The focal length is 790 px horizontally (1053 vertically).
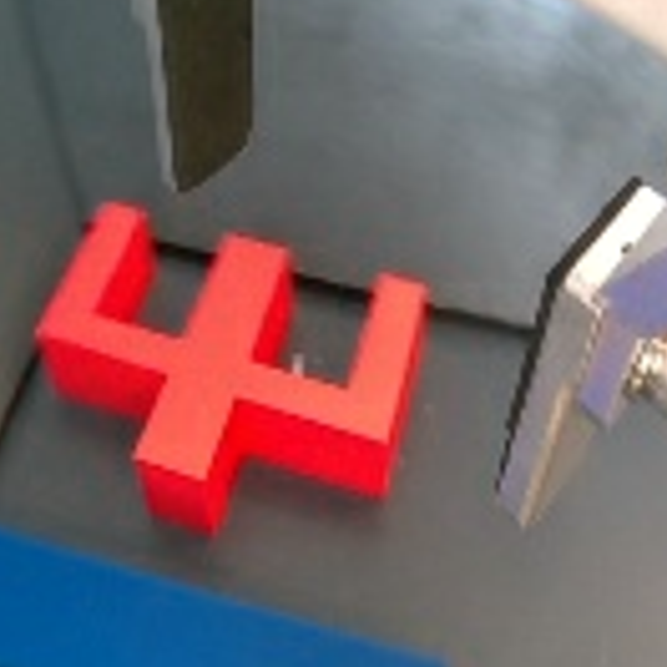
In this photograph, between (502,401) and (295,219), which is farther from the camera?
(295,219)

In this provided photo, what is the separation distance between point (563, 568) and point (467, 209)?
13.0 cm

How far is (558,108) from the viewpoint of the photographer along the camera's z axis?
36.1cm

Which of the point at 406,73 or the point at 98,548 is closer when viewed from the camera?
the point at 98,548

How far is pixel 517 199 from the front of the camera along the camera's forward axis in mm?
365

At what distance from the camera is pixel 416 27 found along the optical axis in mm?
373

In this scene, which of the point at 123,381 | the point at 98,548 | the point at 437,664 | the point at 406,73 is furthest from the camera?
the point at 406,73

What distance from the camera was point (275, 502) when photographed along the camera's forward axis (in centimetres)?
32.7

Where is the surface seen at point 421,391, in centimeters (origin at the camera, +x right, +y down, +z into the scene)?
(3.9, 2.0, 35.7)

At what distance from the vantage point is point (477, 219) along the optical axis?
36.9cm

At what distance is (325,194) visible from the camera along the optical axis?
382 millimetres

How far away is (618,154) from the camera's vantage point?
356 mm

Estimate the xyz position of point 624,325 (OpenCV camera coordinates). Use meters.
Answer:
(0.043, -0.001, 0.120)

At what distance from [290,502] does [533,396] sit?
0.202 metres

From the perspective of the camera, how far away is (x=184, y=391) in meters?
0.320

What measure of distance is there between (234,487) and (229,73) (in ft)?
0.648

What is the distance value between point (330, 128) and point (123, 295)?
113 millimetres

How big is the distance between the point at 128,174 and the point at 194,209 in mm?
37

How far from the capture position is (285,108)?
0.385 m

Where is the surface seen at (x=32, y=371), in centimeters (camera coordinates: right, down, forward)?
(-14.1, 1.3, 36.6)

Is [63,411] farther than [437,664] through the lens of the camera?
Yes

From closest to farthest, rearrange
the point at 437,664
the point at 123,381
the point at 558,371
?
1. the point at 558,371
2. the point at 437,664
3. the point at 123,381

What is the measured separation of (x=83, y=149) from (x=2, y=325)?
8.7 centimetres
